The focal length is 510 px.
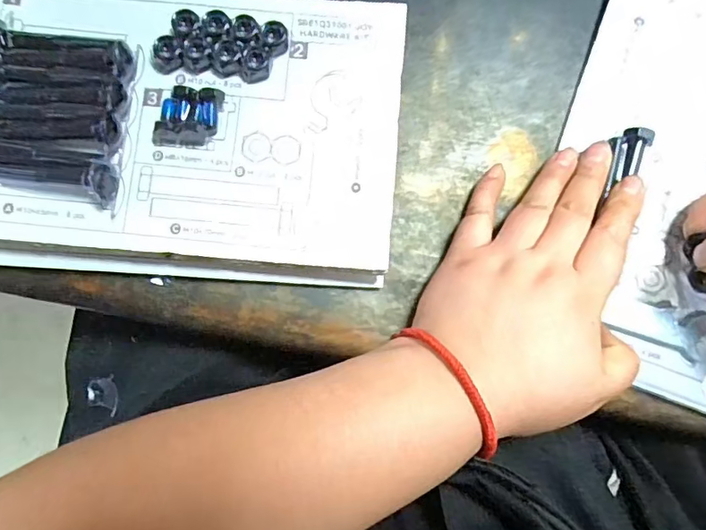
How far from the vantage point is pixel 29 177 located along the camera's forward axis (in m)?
0.26

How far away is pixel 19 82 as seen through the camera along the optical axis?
10.18 inches

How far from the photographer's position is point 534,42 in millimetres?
315

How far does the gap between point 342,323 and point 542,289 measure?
0.350ft

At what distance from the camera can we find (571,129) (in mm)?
305

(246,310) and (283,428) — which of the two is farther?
(246,310)

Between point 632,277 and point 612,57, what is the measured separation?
0.431 feet

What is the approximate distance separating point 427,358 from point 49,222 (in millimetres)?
208

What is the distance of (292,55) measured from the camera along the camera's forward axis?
282 mm

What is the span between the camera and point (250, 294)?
28.6 cm

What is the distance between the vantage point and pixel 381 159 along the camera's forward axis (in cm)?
27.9

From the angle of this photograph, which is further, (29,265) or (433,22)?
(433,22)

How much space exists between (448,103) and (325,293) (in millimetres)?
135

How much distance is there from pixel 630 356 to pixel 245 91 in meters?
0.24

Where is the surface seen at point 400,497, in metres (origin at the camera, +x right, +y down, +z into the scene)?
(0.020, 0.098, 0.215)

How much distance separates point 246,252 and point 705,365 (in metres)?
0.26

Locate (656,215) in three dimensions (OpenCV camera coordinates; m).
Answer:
(0.172, -0.028, 0.300)

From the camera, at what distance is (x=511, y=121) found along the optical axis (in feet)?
1.01

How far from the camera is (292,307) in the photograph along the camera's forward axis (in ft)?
0.94

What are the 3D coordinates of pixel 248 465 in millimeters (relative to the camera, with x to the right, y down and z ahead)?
(-41, 79, 198)

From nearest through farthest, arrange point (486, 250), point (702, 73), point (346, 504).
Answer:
point (346, 504)
point (486, 250)
point (702, 73)

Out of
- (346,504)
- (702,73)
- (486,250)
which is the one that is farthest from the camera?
(702,73)

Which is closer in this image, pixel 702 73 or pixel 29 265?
pixel 29 265
